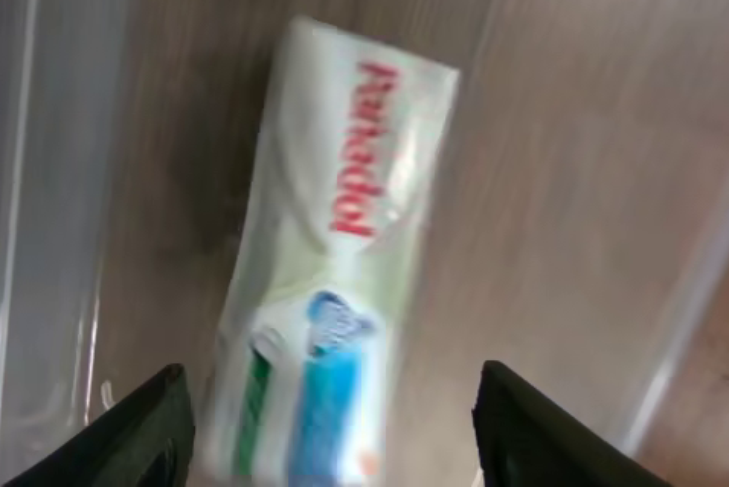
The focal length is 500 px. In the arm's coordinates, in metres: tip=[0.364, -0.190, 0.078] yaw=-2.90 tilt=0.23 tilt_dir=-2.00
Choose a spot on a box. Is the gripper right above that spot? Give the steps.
Box: at (337, 243)
Spot straight below the gripper: (312, 286)
Gap right in the image: about 0.007 m
Gap up in the image: about 0.012 m
Image right, in the arm's axes = (cos(yaw), sin(yaw)) = (cos(-2.90), sin(-2.90)) = (-0.971, -0.239)
Image up, in the arm's axes = (-sin(yaw), cos(yaw)) = (0.239, -0.971)
Move = gap right * image right + gap up * image up = 0.007 * (-0.971, -0.239) + 0.012 * (0.239, -0.971) = (-0.004, -0.013) m
Goal = tip + move = (0.364, -0.190) + (-0.004, -0.013) = (0.360, -0.203) m
Length of the move = sqrt((-0.004)^2 + (-0.013)^2) = 0.014 m
Lined up (within 0.02 m)? 0.014 < 0.02, so yes
